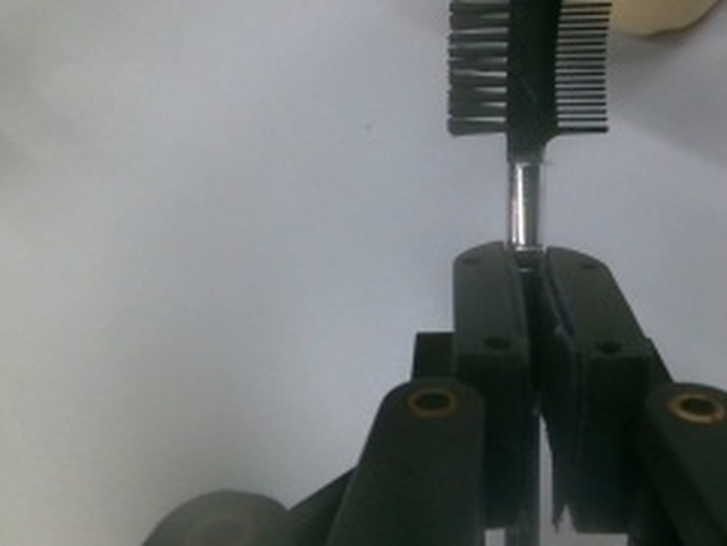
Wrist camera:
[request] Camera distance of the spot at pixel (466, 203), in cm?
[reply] Approximately 19.6 cm
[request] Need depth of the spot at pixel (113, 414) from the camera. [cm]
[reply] Approximately 22.0 cm
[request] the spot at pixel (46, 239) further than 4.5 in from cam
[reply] Yep
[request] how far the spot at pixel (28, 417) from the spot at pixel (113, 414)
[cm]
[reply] Approximately 3.4 cm
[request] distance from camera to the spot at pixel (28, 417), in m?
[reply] Approximately 0.234 m
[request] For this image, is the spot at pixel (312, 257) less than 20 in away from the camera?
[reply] Yep
